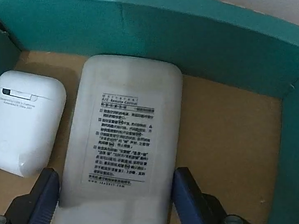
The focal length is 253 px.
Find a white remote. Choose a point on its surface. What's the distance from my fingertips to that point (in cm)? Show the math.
Where the fingertips would meet: pixel (116, 174), depth: about 12.9 cm
White remote: pixel (121, 161), depth: about 10.2 cm
Forward = object depth - fingertip depth = 10.2 - 12.9 = -2.7 cm
Right of the fingertips: about 0.2 cm
Down from the fingertips: about -1.3 cm
Total distance = sqrt(forward^2 + right^2 + down^2) = sqrt((-2.7)^2 + 0.2^2 + (-1.3)^2) = 3.0 cm
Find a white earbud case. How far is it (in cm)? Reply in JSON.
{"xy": [22, 123], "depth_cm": 11.2}
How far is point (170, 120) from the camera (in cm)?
10.6
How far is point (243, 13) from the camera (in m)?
0.081
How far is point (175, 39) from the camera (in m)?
0.100
